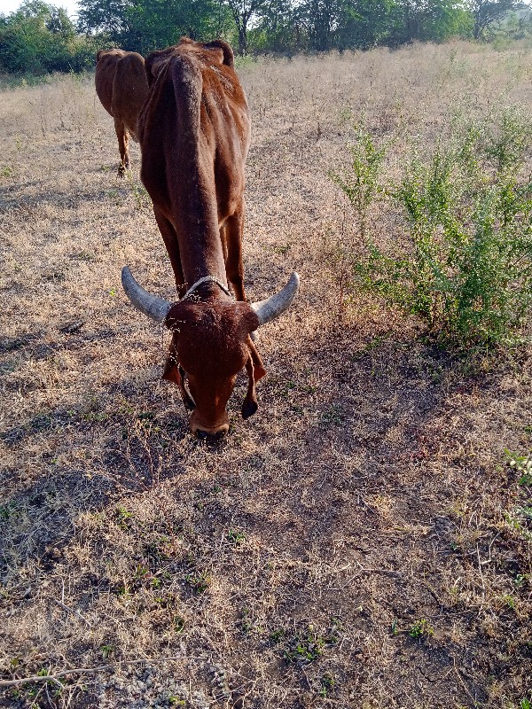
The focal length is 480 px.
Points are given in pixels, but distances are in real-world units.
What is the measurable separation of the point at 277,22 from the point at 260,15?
3.70 ft

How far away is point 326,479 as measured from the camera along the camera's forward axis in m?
3.57

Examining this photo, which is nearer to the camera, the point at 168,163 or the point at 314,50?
the point at 168,163

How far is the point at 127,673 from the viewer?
2.56 meters

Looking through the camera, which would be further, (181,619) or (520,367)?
(520,367)

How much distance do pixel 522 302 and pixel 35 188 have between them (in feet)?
28.9

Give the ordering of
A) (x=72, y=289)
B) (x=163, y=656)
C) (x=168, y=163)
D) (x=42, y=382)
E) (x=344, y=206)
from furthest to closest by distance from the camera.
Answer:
(x=344, y=206)
(x=72, y=289)
(x=42, y=382)
(x=168, y=163)
(x=163, y=656)

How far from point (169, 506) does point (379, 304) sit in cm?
301

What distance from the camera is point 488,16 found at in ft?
124

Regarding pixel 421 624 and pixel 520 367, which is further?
pixel 520 367

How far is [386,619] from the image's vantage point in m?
2.72

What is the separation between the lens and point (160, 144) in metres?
3.95

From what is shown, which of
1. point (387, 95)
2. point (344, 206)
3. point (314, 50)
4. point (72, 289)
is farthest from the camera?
point (314, 50)

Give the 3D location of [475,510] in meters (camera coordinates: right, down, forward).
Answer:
(1.41, 1.05, 3.24)

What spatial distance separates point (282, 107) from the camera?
1354 centimetres

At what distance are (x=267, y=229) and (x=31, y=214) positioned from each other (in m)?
4.10

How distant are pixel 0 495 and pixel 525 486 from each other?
3758 mm

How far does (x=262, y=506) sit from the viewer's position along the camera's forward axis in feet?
11.1

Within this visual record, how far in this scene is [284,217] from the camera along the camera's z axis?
738 cm

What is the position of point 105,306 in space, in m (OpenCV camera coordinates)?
(-1.87, -0.56, 5.62)

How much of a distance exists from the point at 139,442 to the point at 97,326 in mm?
1910

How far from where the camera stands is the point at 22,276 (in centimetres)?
630

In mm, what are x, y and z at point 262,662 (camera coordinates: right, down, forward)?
(-17, 1641, 2574)
